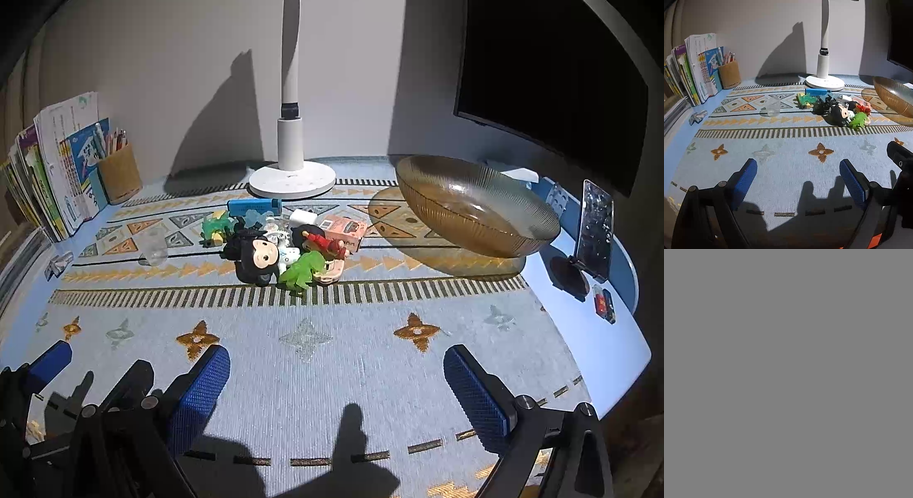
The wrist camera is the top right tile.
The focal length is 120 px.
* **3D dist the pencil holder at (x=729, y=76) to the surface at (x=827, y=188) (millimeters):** 536
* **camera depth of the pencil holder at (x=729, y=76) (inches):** 17.5
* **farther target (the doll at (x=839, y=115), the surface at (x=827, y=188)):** doll at (x=839, y=115)
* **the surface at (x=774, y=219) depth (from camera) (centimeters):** 11.3
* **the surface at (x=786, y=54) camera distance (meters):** 0.454
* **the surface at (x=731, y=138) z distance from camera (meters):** 0.232
